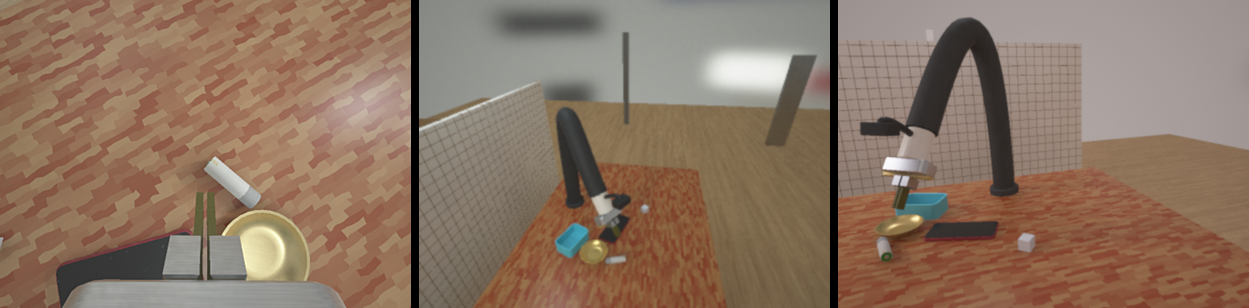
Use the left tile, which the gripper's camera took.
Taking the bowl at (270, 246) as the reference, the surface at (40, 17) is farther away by 3.6 cm.
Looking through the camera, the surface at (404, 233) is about 23.4 cm away.
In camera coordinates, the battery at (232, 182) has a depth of 21.5 cm.
